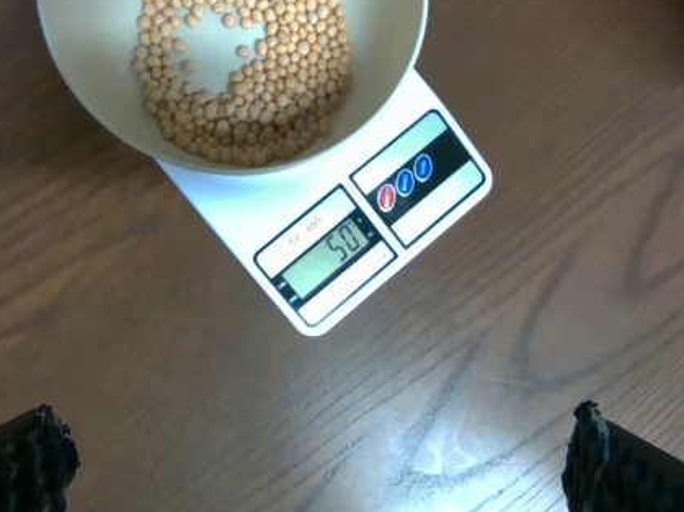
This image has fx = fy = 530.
Do you think the bowl at pixel [394, 33] or the scale at pixel [361, 243] is closer to the camera? -> Between the bowl at pixel [394, 33] and the scale at pixel [361, 243], the one closer to the camera is the bowl.
What's the range from the camera to the spot at [588, 128]? -> The estimated depth of the spot at [588, 128] from the camera is 352 mm.
Estimate the distance from the camera to the spot at [97, 207]. -> The spot at [97, 207] lies at roughly 311 mm from the camera.
what depth is the spot at [260, 193] at -> Looking through the camera, the spot at [260, 193] is about 304 mm away.
How distant is the scale at pixel [361, 243] from the bowl at pixel [394, 33]? -> The bowl at pixel [394, 33] and the scale at pixel [361, 243] sit about 116 mm from each other.
Estimate how far from the lens the spot at [137, 44] is. -> From the viewpoint of this photo, the spot at [137, 44] is 277 mm away.
So how far away from us is the spot at [554, 189] in this picture? -> The z-distance from the camera to the spot at [554, 189] is 346 mm.
distance camera the spot at [291, 472] -> The camera's distance to the spot at [291, 472] comes out to 315 mm.
